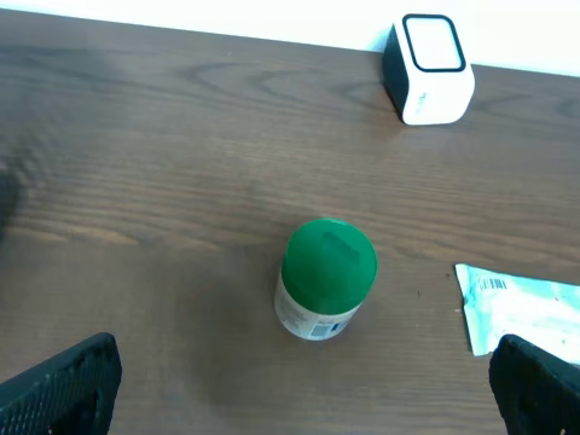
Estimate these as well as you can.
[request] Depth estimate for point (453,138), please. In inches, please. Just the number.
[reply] 19.2
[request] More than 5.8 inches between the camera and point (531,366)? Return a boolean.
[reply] False
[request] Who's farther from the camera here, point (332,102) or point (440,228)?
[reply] point (332,102)
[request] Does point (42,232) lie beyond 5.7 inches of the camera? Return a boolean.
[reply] True
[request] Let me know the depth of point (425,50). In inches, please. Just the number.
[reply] 18.2
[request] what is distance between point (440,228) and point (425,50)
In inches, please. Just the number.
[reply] 8.7
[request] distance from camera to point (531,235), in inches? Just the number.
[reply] 16.3
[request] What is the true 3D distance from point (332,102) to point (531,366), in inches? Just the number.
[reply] 18.1
